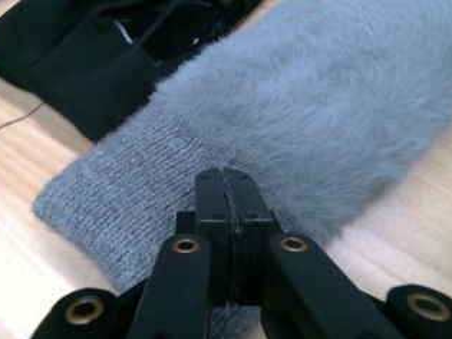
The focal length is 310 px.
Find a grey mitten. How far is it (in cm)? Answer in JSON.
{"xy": [314, 104], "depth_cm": 13.7}
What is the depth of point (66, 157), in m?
0.147
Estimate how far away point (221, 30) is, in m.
0.171
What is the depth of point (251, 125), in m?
0.131
